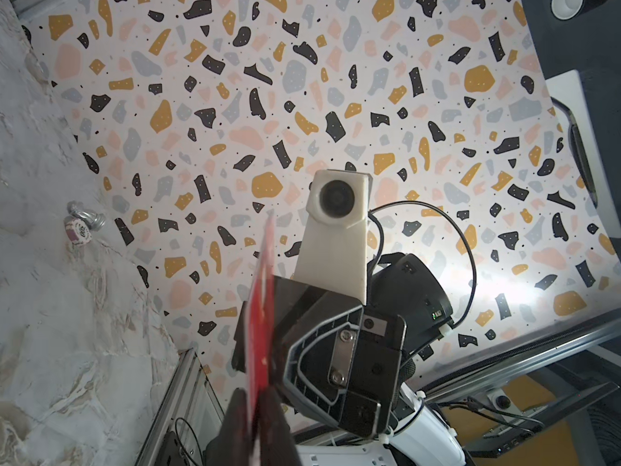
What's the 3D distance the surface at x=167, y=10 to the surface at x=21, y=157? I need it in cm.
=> 40.2 cm
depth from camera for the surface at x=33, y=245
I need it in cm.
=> 31.9 cm
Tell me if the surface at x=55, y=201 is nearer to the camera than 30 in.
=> Yes
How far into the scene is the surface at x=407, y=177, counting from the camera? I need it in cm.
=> 73.6 cm
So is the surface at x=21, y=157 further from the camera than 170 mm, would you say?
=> Yes
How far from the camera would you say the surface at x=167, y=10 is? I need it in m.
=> 0.575 m
